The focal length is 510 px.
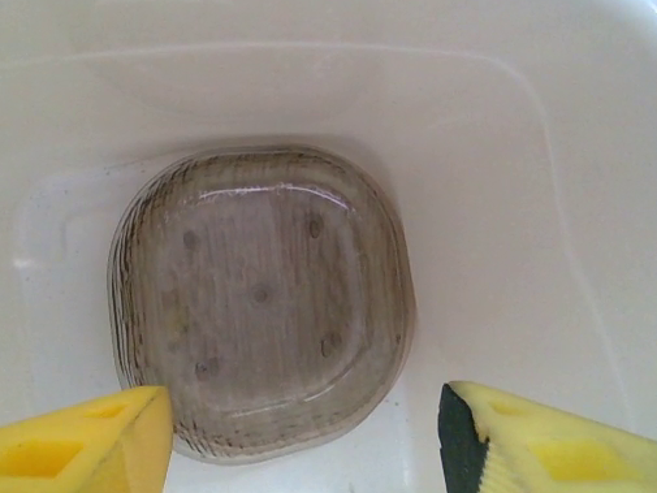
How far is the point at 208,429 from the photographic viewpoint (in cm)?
25.4

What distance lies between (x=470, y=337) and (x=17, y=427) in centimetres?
18.9

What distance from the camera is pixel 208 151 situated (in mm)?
238

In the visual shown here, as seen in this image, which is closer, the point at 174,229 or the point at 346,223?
the point at 174,229

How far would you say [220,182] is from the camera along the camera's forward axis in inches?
9.63

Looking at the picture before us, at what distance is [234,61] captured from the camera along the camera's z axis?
0.147 meters

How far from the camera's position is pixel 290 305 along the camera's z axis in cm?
26.7

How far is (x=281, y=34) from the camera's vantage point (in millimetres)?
134

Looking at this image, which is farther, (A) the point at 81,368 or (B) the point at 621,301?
(A) the point at 81,368

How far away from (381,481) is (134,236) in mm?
192

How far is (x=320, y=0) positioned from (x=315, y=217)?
15.2 cm

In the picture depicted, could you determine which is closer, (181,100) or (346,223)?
(181,100)

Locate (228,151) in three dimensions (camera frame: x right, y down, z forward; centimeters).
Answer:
(-4.8, -4.5, 24.0)

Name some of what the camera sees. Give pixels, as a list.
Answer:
- bin (536, 103)

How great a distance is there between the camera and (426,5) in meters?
0.128

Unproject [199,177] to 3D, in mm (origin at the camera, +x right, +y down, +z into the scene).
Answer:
(-61, -33, 239)

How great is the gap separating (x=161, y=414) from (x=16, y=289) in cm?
18.3

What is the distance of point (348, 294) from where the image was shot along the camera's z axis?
274mm
